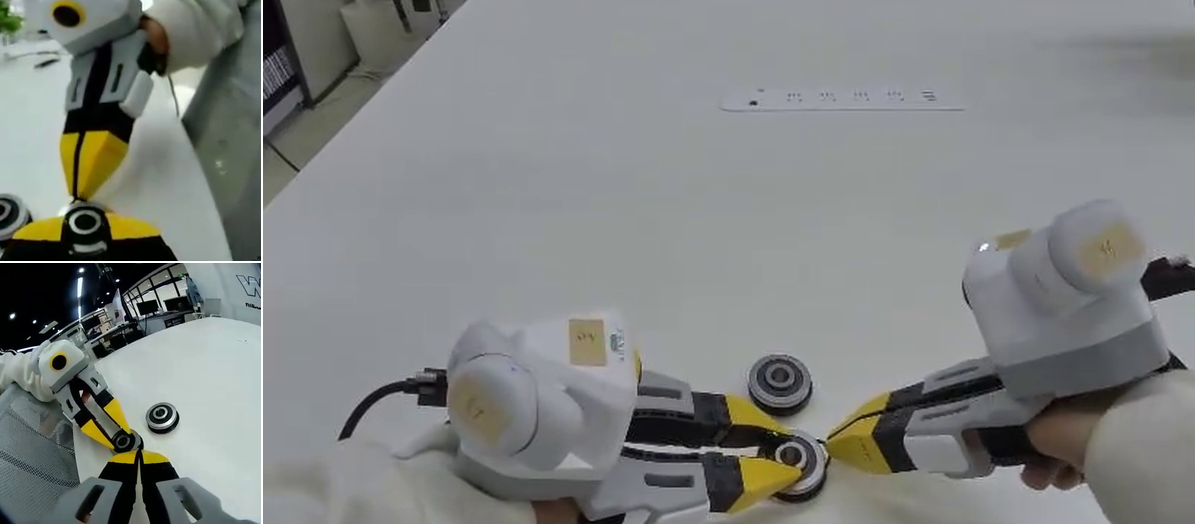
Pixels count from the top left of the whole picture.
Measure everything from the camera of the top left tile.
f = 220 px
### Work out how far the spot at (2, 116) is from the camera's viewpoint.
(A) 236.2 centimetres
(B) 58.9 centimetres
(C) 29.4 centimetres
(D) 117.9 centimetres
C

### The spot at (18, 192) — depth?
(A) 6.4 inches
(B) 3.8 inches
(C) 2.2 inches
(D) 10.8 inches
A

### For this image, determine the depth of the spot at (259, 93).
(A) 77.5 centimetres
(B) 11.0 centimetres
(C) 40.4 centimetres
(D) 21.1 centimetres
D

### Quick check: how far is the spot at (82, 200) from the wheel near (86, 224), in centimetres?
2.5 centimetres

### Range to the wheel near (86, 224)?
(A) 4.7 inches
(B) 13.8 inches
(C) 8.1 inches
A

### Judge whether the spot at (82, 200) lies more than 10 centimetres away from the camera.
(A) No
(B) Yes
B

